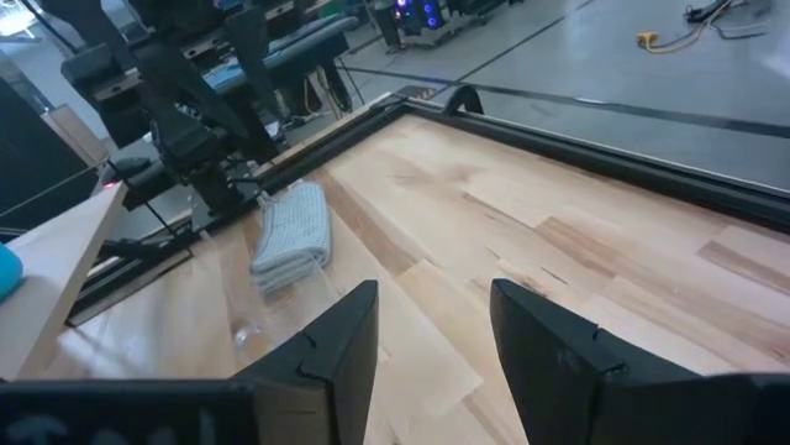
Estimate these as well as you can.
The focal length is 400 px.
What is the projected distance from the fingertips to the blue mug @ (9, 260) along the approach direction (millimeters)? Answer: 233 millimeters or so.
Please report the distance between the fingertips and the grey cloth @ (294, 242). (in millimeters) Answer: About 402 millimeters from the grey cloth @ (294, 242).
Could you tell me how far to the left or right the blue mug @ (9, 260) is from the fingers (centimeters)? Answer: From here, 36.6 centimeters left.
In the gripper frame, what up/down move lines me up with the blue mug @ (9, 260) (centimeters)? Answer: Go 10.2 centimeters down.
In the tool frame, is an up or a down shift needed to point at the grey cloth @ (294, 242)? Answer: Move the gripper down.
